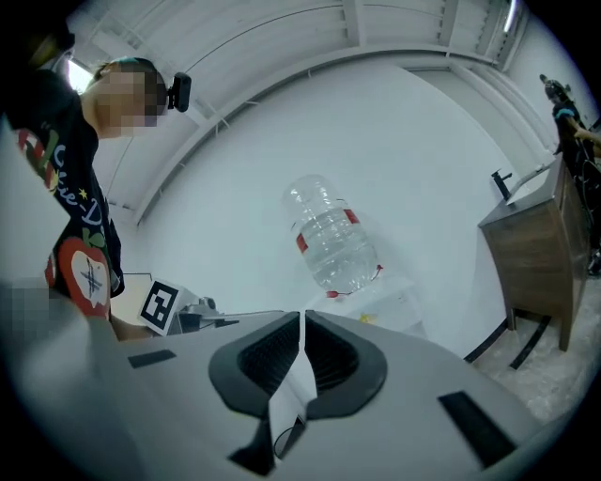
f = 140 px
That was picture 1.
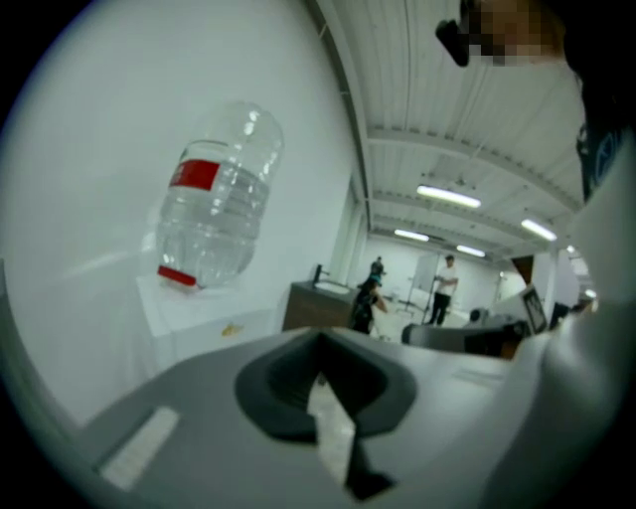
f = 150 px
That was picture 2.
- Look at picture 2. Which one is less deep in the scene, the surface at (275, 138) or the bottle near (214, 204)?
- the bottle near (214, 204)
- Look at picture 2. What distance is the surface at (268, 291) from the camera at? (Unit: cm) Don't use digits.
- ninety-one centimetres
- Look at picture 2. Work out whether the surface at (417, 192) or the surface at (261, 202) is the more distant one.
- the surface at (417, 192)
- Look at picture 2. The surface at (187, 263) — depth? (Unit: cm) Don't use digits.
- twenty-three centimetres
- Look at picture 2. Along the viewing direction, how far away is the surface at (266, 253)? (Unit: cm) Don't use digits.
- eighty-three centimetres
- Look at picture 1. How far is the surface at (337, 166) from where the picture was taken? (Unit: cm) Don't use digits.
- fifty-three centimetres
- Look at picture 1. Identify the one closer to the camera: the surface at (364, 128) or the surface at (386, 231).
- the surface at (386, 231)
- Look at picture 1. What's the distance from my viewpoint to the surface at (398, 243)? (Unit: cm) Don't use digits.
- forty-one centimetres
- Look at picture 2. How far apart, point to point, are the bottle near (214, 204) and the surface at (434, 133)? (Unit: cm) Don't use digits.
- two hundred fifty-seven centimetres
